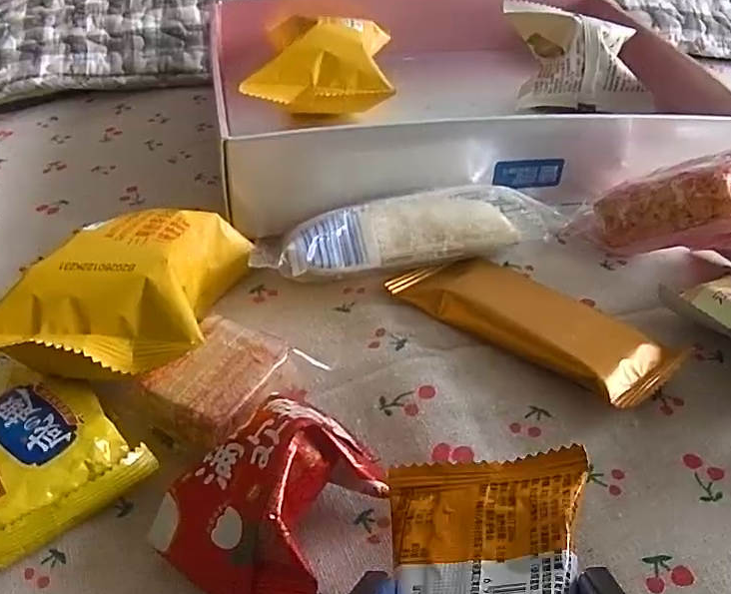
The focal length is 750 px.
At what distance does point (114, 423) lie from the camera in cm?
22.0

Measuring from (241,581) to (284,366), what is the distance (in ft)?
0.238

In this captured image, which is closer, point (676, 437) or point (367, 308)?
point (676, 437)

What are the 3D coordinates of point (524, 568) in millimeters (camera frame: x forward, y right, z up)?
(137, 30, -53)

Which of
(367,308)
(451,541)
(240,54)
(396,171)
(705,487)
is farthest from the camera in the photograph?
(240,54)

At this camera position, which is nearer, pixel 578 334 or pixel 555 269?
pixel 578 334

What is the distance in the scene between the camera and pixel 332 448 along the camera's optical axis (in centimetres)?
19.2

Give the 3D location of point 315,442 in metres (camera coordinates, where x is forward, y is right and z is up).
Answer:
(0.192, -0.013, -0.037)

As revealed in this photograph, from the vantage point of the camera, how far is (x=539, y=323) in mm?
237

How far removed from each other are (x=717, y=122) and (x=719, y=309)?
0.393ft

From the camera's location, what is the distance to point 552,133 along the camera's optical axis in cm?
29.9

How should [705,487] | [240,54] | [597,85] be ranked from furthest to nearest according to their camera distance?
[240,54]
[597,85]
[705,487]

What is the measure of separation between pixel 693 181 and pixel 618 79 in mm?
149

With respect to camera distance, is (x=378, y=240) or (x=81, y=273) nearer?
(x=81, y=273)

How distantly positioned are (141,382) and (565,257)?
17.0cm

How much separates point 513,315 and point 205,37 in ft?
1.022

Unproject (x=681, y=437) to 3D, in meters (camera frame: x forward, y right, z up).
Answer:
(0.212, 0.097, -0.042)

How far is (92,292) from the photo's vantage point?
0.204 m

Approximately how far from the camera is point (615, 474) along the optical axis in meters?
0.201

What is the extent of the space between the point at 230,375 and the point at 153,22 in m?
0.321

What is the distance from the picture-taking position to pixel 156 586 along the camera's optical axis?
0.606ft

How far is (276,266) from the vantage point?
0.895 feet

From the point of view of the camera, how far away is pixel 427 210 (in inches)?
10.83
